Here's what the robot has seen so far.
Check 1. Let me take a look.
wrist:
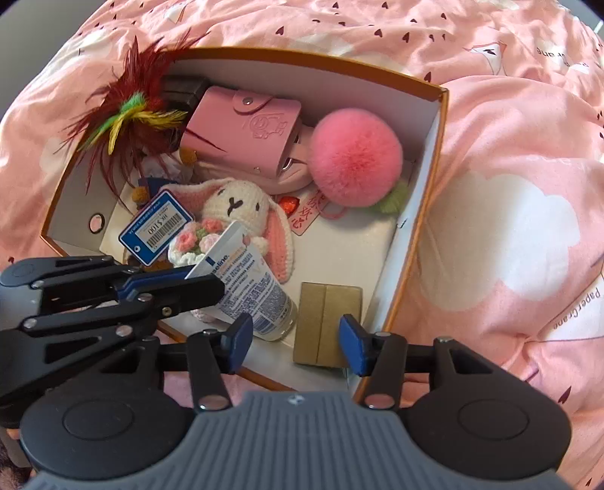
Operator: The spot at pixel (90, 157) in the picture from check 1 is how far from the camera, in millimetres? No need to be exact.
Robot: about 217 mm
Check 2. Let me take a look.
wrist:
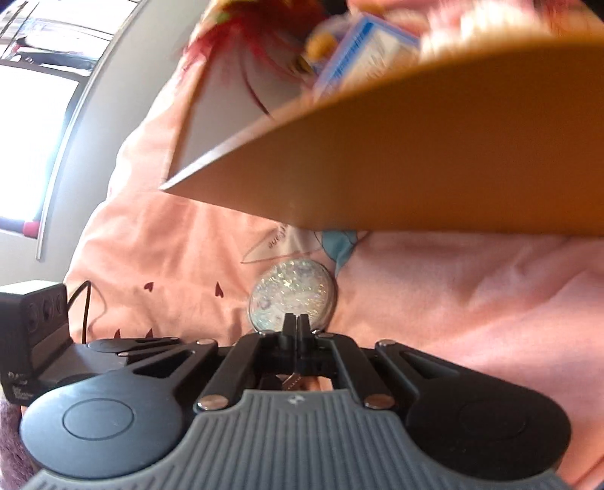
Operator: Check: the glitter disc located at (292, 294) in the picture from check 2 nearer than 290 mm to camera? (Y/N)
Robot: Y
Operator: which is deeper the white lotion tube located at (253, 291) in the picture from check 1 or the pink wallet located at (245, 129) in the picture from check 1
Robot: the pink wallet
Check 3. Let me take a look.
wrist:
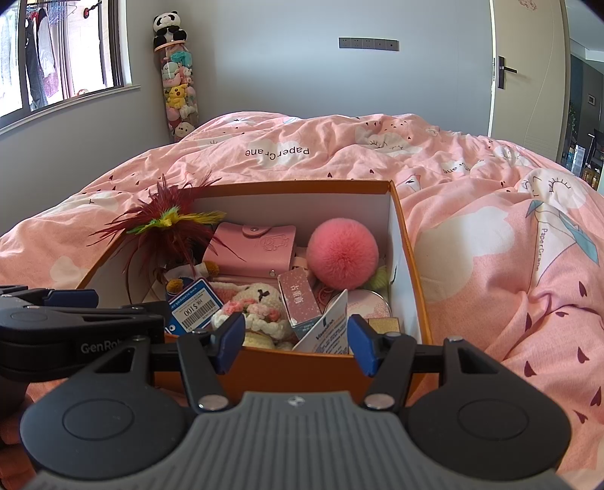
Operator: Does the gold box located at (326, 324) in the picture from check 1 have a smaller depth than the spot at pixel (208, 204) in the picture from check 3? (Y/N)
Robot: Y
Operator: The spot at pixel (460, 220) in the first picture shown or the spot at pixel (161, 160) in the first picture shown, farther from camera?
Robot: the spot at pixel (161, 160) in the first picture shown
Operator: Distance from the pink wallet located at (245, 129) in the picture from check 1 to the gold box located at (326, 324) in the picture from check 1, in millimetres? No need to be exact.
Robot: about 182 mm
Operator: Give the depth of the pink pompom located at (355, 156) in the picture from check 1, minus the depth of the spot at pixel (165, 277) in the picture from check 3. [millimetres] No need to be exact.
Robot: -89 mm
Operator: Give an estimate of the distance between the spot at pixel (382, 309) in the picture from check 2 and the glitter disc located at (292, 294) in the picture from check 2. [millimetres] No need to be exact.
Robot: about 61 mm
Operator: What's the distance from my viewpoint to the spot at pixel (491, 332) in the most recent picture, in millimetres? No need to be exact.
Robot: about 179 mm
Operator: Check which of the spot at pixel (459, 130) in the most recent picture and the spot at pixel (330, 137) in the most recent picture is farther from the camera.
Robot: the spot at pixel (459, 130) in the most recent picture
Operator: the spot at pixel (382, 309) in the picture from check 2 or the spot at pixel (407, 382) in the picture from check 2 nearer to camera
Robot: the spot at pixel (407, 382) in the picture from check 2
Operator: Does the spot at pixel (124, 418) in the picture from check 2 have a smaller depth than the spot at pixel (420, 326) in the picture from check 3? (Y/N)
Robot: Y
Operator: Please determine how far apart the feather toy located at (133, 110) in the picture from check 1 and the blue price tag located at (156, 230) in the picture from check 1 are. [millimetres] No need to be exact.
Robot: about 105 mm
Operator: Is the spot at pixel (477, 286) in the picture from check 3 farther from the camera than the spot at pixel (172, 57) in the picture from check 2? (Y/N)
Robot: N
